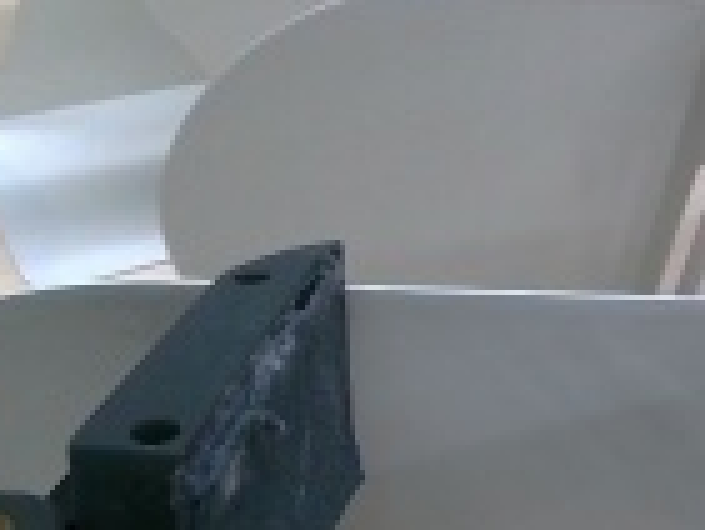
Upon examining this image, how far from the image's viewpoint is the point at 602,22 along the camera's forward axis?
0.191 m

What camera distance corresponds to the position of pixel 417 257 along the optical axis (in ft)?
0.701

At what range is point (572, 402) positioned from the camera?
11.2 cm

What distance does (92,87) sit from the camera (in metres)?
0.397

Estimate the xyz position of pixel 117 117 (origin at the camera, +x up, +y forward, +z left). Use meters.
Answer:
(0.051, 0.397, 0.077)

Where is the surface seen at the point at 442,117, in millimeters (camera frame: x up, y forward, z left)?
(27, 200, -17)

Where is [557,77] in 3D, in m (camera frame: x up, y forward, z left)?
(0.034, 0.197, -0.038)

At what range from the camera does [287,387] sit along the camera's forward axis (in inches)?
3.43

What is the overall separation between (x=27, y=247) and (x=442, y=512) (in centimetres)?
25.3

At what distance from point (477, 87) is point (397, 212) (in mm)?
29

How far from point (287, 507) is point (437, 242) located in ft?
0.422

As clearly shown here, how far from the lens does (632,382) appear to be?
0.109 m

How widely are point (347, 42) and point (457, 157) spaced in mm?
30

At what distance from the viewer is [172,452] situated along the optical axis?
0.071 meters

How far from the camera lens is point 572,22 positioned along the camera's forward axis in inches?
7.53

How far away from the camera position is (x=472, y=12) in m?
0.190

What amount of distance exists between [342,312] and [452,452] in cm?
2.6
